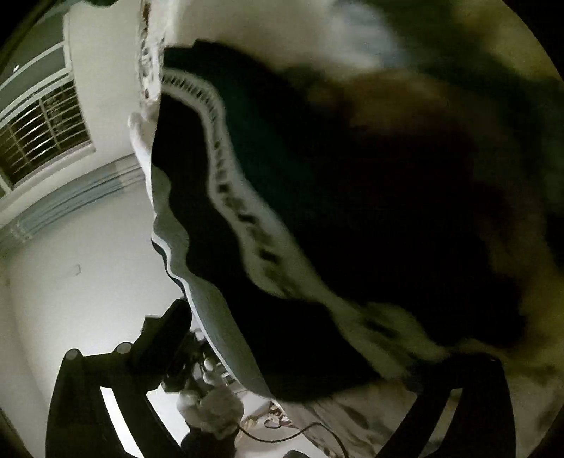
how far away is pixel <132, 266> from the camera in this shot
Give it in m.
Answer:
1.57
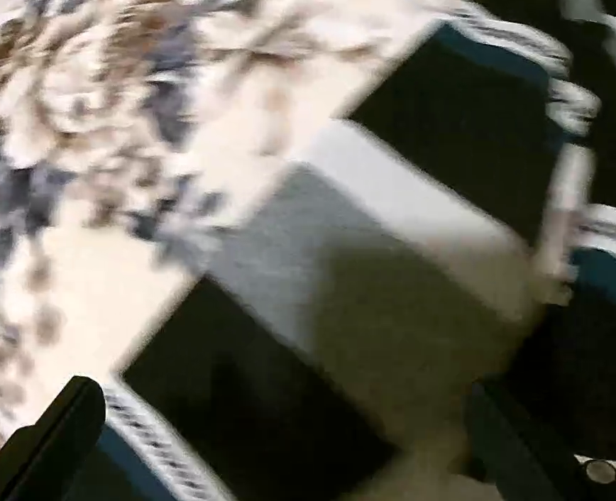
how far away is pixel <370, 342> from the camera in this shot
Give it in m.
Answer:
0.18
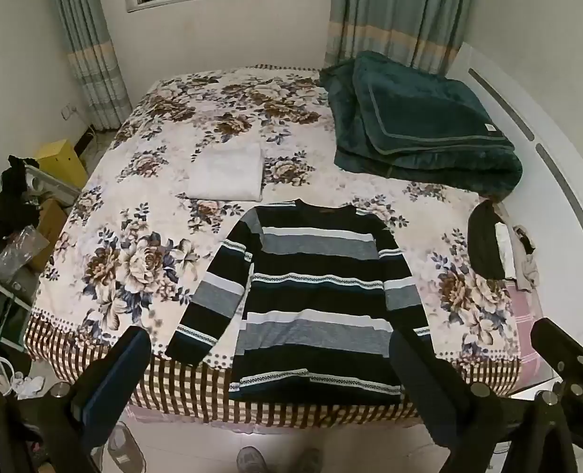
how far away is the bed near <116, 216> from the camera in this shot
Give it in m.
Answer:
0.87
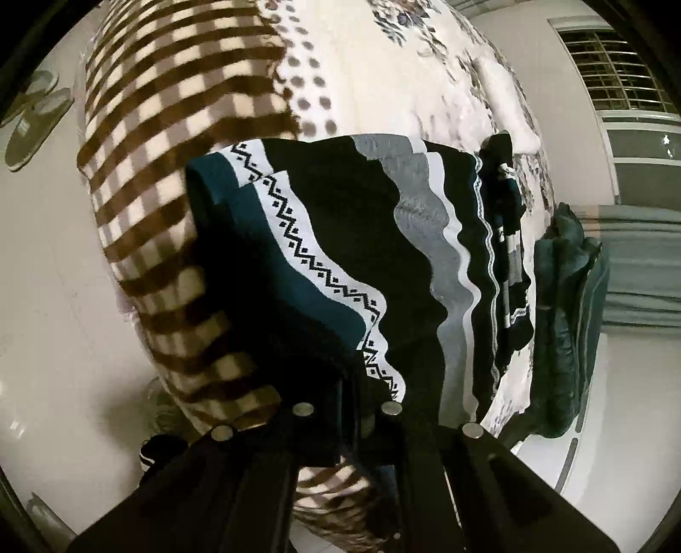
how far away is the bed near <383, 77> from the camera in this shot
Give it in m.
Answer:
0.20
